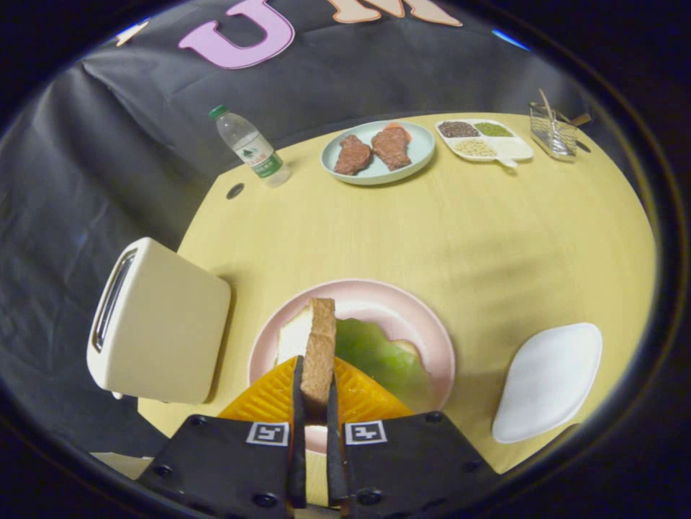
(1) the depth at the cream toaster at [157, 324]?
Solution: 18.9 centimeters.
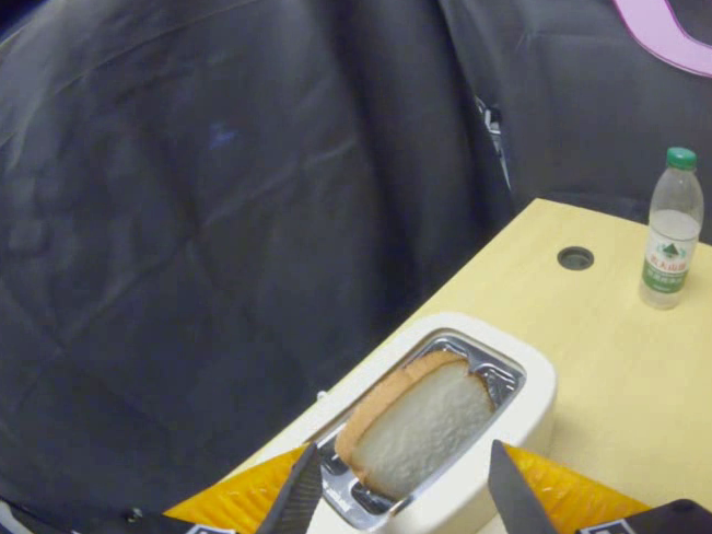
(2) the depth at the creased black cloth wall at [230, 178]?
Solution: 49.1 centimeters.
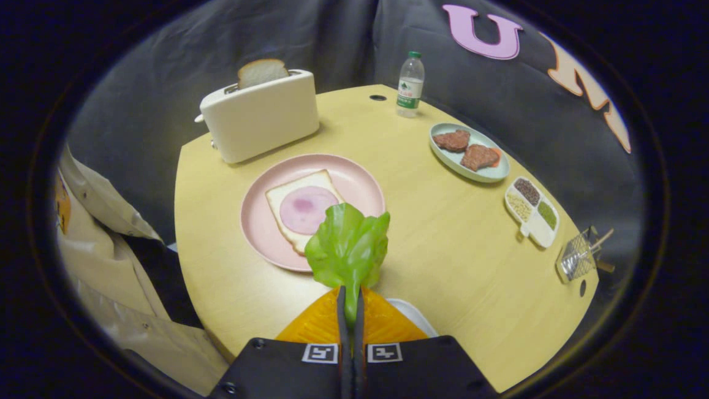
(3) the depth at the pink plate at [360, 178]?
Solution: 31.1 centimeters.
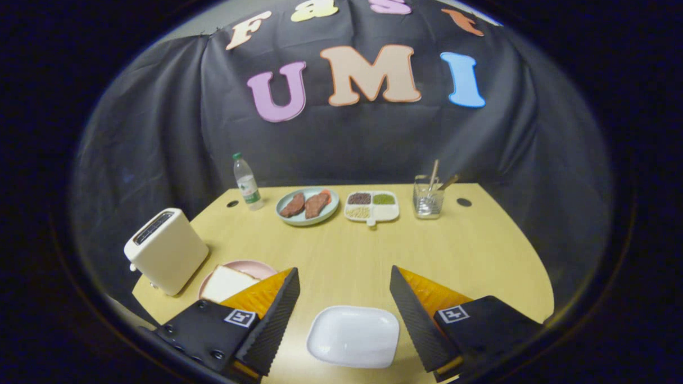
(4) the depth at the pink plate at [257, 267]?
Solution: 35.1 centimeters.
